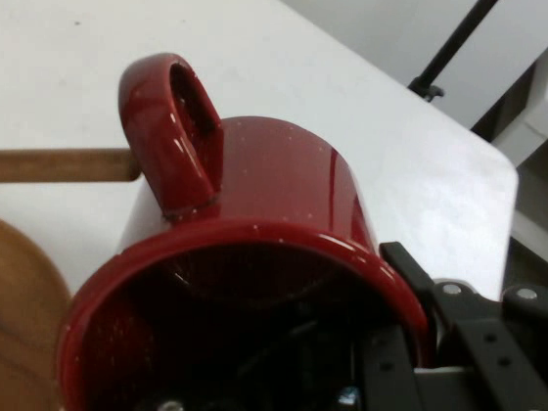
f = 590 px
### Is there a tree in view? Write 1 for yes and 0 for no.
0

### what depth is the spot at pixel (309, 210) at
Reply in plain English.
From the lens, the spot at pixel (309, 210) is about 5.3 inches away.

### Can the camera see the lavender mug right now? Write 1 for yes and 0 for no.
0

### Which is the more distant of the spot at pixel (147, 127) and the spot at pixel (210, 284)? Reply in plain English.
Seen from the camera, of the spot at pixel (147, 127) and the spot at pixel (210, 284) the further one is the spot at pixel (210, 284).

